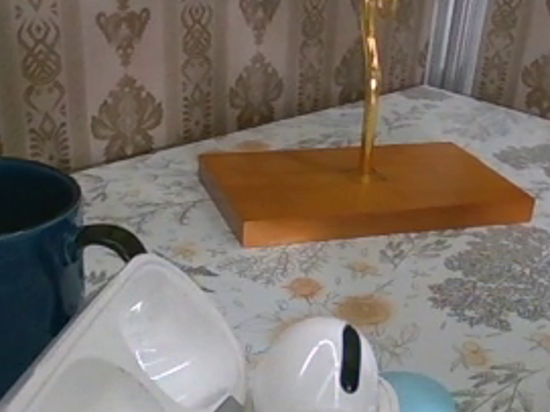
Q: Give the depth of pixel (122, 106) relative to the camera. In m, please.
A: 0.63 m
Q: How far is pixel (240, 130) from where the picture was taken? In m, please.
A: 0.73 m
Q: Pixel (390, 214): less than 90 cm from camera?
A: yes
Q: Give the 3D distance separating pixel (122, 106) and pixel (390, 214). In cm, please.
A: 24 cm
